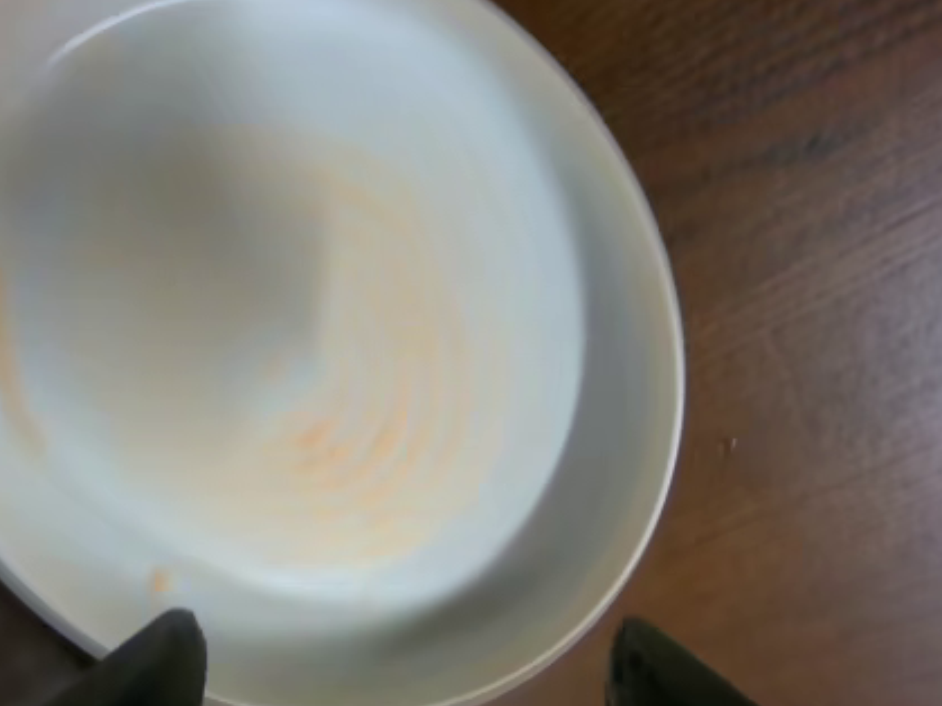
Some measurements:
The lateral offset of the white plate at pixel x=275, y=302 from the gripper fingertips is 3.2 centimeters left.
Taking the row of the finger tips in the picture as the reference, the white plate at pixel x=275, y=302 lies above it.
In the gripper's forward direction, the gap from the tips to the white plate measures 10.2 centimeters.
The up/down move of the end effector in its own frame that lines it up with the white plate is 1.3 centimeters up.
